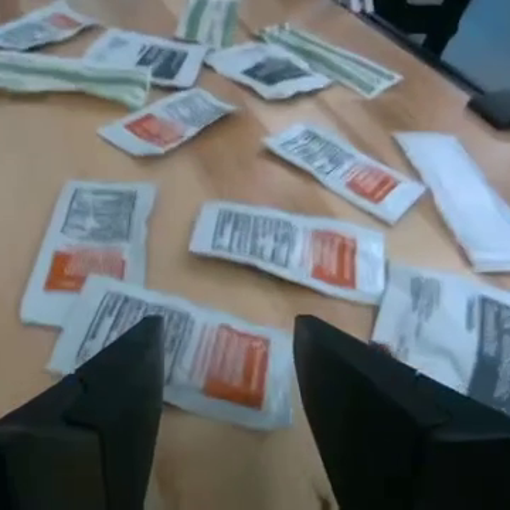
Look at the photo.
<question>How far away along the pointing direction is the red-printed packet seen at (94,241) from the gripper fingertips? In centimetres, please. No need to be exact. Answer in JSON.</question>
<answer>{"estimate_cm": 4}</answer>
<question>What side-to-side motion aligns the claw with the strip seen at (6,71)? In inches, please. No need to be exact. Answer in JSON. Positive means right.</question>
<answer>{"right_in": -4}</answer>
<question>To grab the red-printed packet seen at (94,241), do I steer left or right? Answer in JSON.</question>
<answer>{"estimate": "left"}</answer>
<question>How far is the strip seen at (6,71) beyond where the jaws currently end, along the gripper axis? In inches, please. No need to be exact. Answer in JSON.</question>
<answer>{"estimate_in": 5}</answer>
